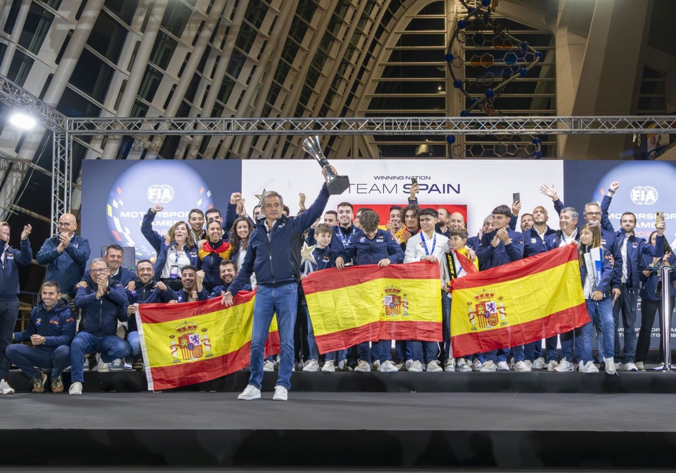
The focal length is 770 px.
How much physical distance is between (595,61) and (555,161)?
38.7 feet

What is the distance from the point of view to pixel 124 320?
8070 mm

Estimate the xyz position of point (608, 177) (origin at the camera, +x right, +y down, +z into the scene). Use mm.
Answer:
(4407, -961, 12555)

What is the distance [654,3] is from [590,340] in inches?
822

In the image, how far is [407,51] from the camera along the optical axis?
1475 inches

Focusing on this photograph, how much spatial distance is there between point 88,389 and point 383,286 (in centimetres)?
315

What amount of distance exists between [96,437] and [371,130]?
916cm

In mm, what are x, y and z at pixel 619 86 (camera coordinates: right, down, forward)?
(8434, -4500, 23062)

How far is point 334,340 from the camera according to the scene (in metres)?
7.89

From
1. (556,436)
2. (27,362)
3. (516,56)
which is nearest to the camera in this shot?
(556,436)

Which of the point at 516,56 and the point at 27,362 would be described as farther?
the point at 516,56

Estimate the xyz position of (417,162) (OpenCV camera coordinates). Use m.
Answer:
(1.31, -1.22, 12.69)

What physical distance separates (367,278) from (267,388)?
1.54m

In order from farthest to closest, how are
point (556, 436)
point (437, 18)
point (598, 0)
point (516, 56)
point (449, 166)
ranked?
point (437, 18), point (516, 56), point (598, 0), point (449, 166), point (556, 436)

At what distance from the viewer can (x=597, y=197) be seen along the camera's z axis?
12469mm

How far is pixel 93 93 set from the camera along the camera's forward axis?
15.8m

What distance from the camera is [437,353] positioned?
8055mm

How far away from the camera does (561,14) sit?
1094 inches

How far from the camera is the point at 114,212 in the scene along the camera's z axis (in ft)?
41.7

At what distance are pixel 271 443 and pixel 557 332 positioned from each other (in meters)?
4.16

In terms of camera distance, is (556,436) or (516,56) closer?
(556,436)

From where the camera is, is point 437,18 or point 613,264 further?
point 437,18

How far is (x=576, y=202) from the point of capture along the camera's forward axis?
1251 cm
